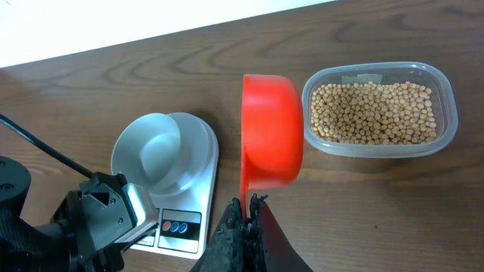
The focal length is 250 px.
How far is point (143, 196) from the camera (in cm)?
23.0
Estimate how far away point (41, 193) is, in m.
0.499
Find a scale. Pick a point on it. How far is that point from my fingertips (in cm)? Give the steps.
Where the fingertips would meet: at (239, 224), depth ≈ 9.5 cm
Scale: at (182, 200), depth ≈ 36.5 cm
Forward = object depth - fingertip depth = 36.5 - 9.5 = 27.0 cm
Right of the fingertips ≈ -8.5 cm
Down from the fingertips ≈ 6.3 cm
Total distance = √(forward² + right² + down²) = √(27.0² + (-8.5)² + 6.3²) = 29.0 cm
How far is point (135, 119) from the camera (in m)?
0.501
